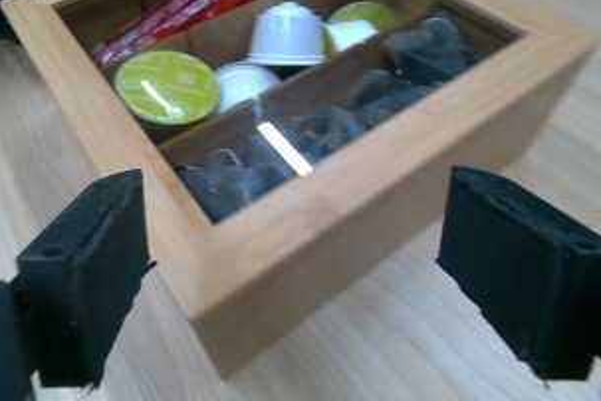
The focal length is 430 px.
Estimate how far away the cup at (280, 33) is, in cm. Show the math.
True size ≈ 3.9 cm
Endpoints: (252, 33), (320, 33)
Size in the image = 320 - 252 = 68 px
Distance = focal length · true size / size in the image = 430 · 3.9 / 68 = 24.7 cm
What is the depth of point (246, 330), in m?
0.17
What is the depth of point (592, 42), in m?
0.21
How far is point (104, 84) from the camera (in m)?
0.21
